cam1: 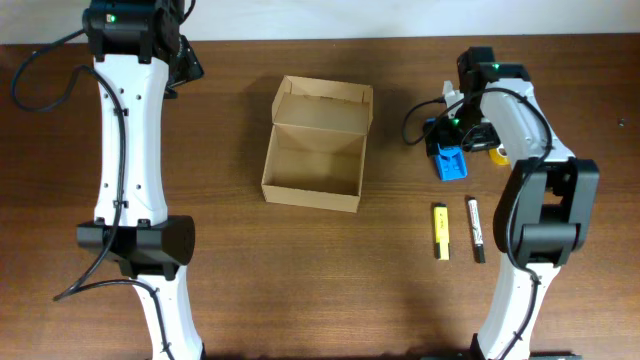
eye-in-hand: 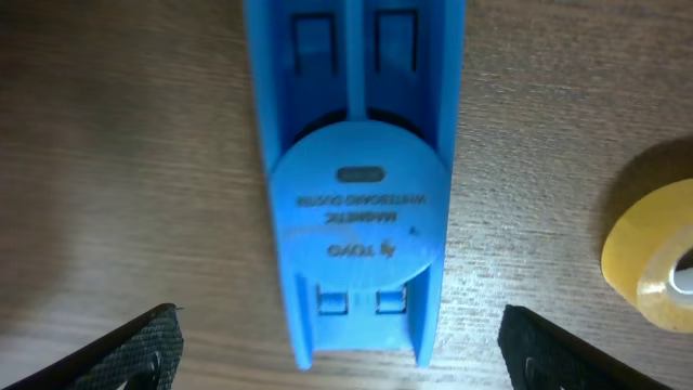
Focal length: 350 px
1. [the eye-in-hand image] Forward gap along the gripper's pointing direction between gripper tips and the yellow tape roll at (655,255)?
About 0.025 meters.
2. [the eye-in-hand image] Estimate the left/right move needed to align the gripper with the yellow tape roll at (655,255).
0.103 meters to the right.
